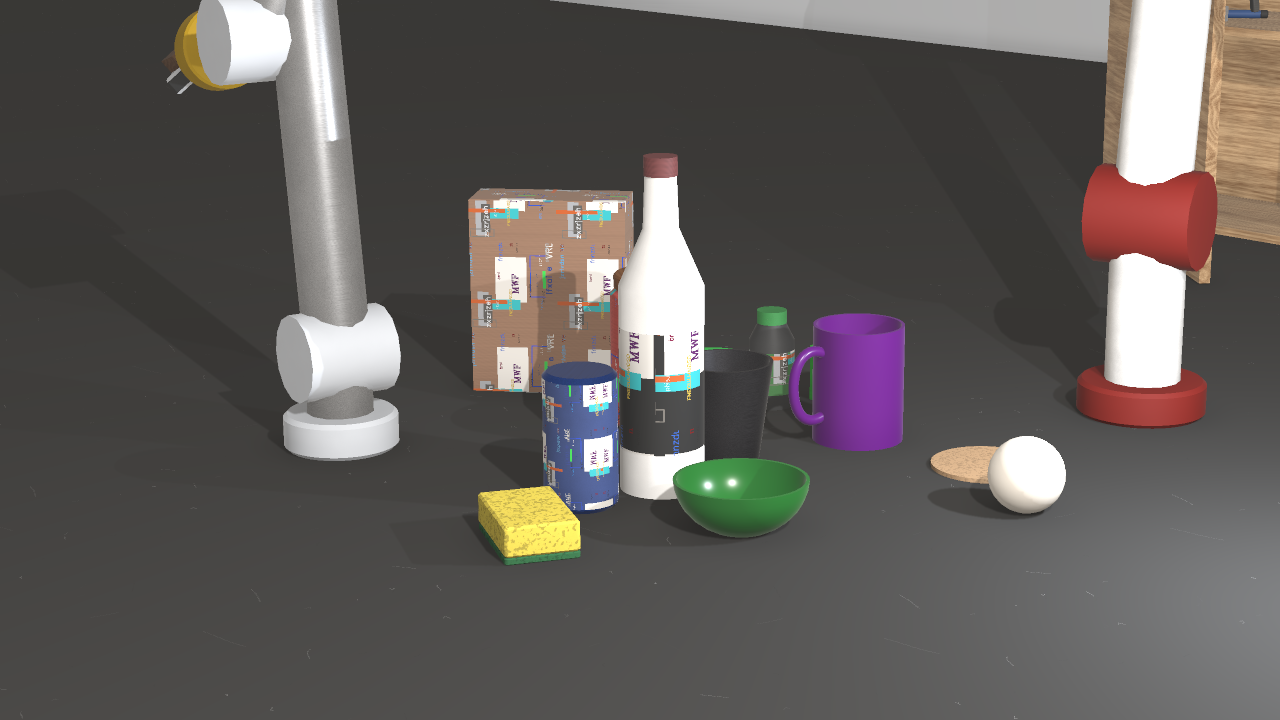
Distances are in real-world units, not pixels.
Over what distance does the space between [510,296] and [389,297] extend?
0.47 meters

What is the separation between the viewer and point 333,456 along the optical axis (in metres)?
2.15

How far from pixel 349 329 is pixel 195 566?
1.136 feet

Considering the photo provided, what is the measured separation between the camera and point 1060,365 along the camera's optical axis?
8.081ft

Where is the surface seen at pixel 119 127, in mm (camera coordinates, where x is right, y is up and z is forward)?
(-926, 413, 4085)

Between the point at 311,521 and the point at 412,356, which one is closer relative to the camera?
the point at 311,521

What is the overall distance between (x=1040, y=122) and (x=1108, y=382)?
1.86 meters

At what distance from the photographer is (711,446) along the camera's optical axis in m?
2.12

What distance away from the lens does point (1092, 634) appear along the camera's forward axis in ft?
5.63

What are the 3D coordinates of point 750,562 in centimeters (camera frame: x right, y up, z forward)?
(9.0, -16.5, 187.5)

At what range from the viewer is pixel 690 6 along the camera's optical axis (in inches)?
224.98

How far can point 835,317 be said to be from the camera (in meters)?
2.22

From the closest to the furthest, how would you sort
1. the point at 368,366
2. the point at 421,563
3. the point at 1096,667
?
the point at 1096,667 → the point at 421,563 → the point at 368,366

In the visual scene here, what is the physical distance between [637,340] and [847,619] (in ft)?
1.21

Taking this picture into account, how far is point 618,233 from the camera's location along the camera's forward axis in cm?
232.0

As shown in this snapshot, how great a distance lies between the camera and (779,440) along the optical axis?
2204 mm

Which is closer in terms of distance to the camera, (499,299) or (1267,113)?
(499,299)
